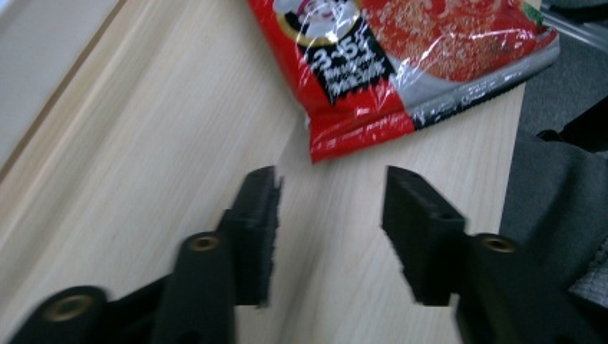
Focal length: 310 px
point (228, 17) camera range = 0.17 m
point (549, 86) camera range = 1.01 m
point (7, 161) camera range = 0.14 m
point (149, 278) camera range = 0.13 m
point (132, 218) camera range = 0.14 m
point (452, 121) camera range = 0.17 m
